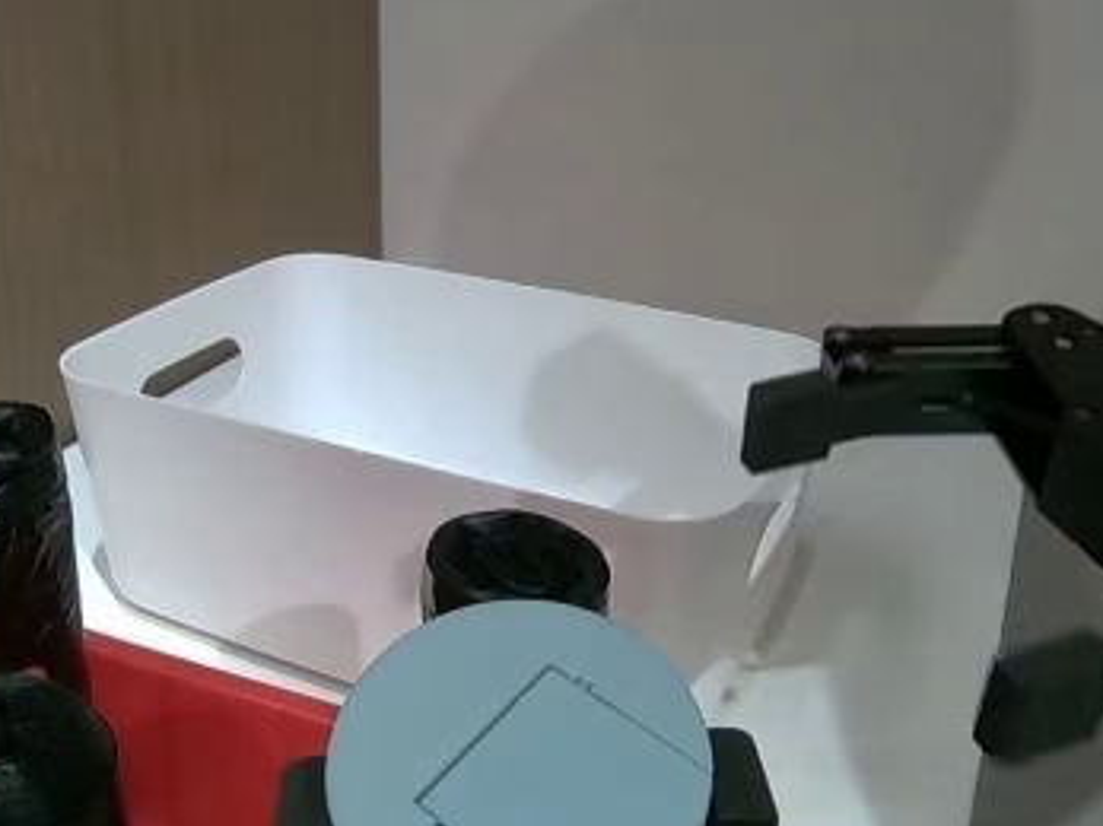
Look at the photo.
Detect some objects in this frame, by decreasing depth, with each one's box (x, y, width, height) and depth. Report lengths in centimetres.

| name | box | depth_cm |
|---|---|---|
| white plastic basket | [60, 254, 757, 426] | 46.6 |
| black plastic bag roll | [423, 508, 187, 112] | 29.6 |

